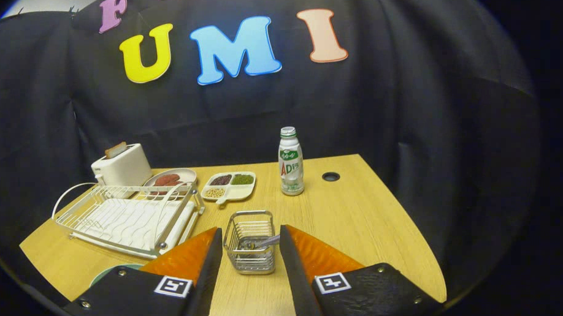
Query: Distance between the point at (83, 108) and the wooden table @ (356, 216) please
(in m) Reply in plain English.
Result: They're about 1.316 metres apart.
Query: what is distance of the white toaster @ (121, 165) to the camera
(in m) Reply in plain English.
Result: 0.510 metres or so.
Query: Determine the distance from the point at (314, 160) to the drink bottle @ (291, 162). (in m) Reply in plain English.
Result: It comes to 0.300 metres.
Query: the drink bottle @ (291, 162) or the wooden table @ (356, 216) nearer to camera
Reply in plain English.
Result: Should be the wooden table.
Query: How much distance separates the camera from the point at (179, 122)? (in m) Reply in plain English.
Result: The depth is 0.781 metres.
